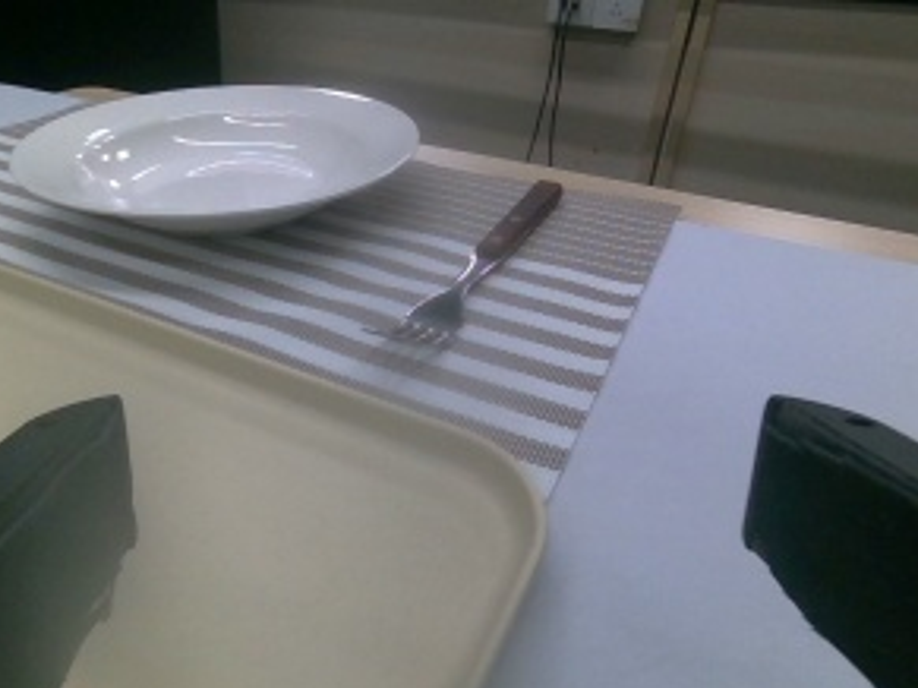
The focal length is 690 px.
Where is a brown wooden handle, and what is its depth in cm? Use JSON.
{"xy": [515, 228], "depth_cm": 33.9}
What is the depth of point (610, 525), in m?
0.196
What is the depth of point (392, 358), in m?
0.262
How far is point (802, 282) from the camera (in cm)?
31.2
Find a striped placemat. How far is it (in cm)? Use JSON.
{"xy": [279, 291], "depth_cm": 30.0}
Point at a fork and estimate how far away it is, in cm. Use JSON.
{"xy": [430, 323], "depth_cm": 28.1}
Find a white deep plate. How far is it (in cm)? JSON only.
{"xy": [219, 159], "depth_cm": 42.1}
